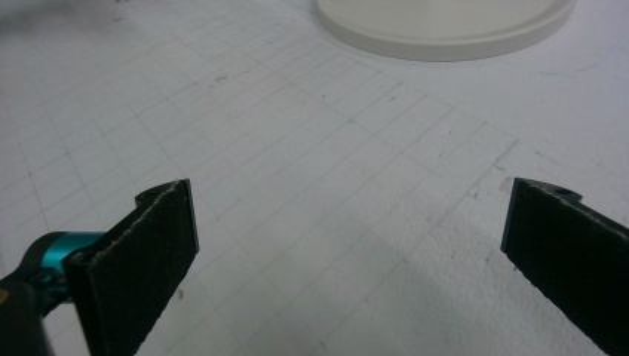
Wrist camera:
- Work out how far pixel (321, 264) is from the camera's viewpoint. Answer in centimetres.
- 13.9 cm
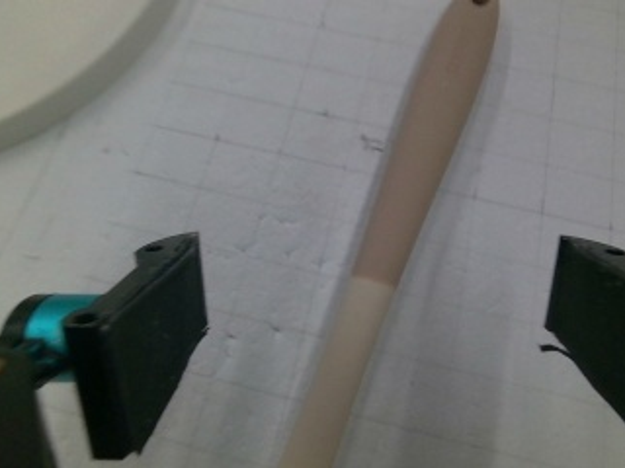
- Work out how far pixel (81, 184) is from the camera's viewpoint. Answer in centimetres.
- 15.2 cm
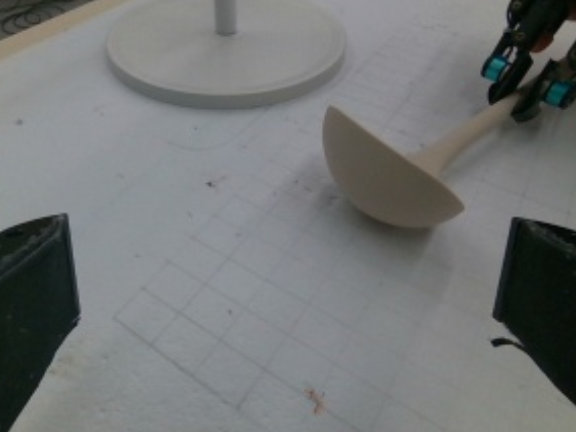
- Work out how far pixel (360, 400) is from the camera's viewpoint. Answer in centimetres.
- 18.3 cm
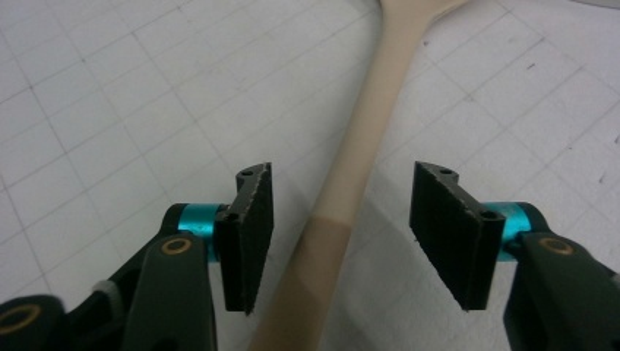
- Work out how far pixel (218, 60) is from the camera's viewpoint. Answer in centimetres.
- 13.7 cm
